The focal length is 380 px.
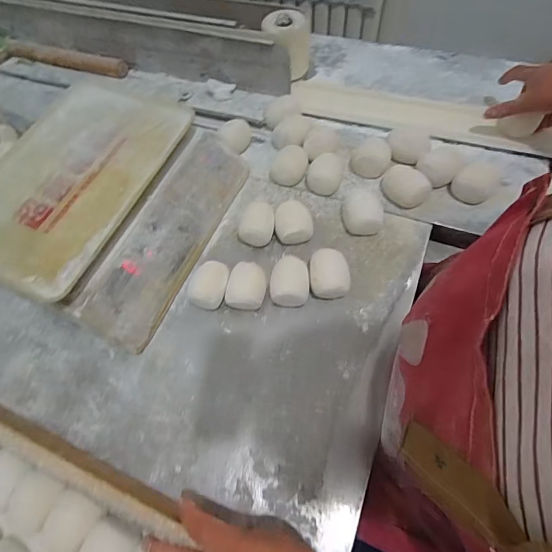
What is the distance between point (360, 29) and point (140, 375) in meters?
1.375

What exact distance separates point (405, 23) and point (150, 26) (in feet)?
3.234

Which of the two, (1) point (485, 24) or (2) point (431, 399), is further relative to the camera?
(1) point (485, 24)

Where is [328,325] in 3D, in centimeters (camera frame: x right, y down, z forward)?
(6.7, 6.4, 49.8)

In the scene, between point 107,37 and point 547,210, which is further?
point 107,37

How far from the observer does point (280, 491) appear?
42.2 cm

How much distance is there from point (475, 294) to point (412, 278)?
21.8 centimetres

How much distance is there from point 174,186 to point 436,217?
1.242 ft

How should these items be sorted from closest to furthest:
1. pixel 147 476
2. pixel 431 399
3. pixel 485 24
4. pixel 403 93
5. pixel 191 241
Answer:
pixel 431 399, pixel 147 476, pixel 191 241, pixel 403 93, pixel 485 24

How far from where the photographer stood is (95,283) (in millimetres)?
458

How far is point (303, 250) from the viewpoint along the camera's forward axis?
54.4cm

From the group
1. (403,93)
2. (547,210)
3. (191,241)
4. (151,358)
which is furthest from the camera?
(403,93)

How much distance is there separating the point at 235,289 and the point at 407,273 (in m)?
0.235

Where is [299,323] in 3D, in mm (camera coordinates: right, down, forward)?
(30, 61, 501)

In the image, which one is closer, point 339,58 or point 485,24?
point 339,58

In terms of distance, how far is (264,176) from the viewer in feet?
1.982

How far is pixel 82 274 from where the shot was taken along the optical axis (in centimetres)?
44.8

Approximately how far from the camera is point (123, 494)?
1.187 ft

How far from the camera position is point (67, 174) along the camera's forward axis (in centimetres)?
50.5

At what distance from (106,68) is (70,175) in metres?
0.393

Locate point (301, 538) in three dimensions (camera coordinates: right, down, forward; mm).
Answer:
(26, 269, 403)

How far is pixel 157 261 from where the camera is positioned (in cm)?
50.4

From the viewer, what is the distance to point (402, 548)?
41.6 centimetres
